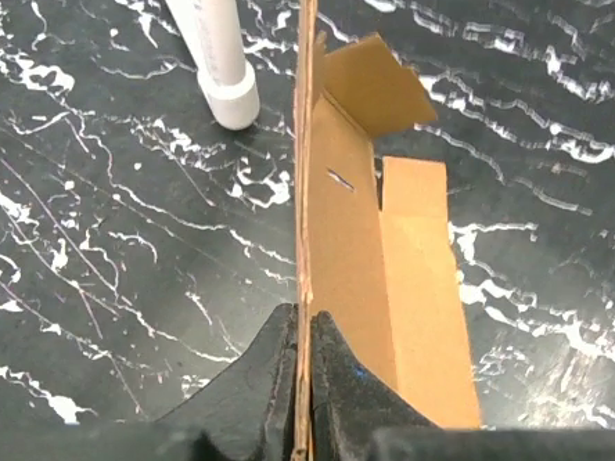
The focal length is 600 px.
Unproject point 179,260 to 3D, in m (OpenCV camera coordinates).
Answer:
(-0.083, 0.020, 0.392)

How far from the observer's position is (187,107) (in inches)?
17.41

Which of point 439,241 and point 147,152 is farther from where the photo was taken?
point 147,152

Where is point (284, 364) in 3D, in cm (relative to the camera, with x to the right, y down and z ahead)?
(-0.4, 2.3, 10.4)

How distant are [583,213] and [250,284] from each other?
225 millimetres

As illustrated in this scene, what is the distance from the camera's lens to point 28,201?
41.5cm

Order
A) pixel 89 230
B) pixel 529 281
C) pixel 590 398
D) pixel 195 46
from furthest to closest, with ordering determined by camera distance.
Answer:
1. pixel 195 46
2. pixel 89 230
3. pixel 529 281
4. pixel 590 398

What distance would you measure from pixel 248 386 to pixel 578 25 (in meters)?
0.465

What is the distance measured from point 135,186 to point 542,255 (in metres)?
0.276

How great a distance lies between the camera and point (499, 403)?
34.6cm

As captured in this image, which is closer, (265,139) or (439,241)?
(439,241)

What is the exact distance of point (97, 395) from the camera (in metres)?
0.358

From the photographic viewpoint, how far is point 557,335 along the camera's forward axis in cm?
36.2

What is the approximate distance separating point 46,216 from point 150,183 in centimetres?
7.3

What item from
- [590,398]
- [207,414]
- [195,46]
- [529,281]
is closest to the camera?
[207,414]

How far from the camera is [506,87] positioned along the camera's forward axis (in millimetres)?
439

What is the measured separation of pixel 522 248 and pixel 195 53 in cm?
26.2

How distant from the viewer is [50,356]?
0.369 meters

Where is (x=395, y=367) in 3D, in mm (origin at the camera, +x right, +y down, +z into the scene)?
(46, 72, 313)

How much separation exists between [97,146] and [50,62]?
3.55 inches

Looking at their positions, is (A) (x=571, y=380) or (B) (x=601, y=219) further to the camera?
(B) (x=601, y=219)

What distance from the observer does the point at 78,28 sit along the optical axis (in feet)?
1.569

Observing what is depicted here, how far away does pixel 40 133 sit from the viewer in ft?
1.437
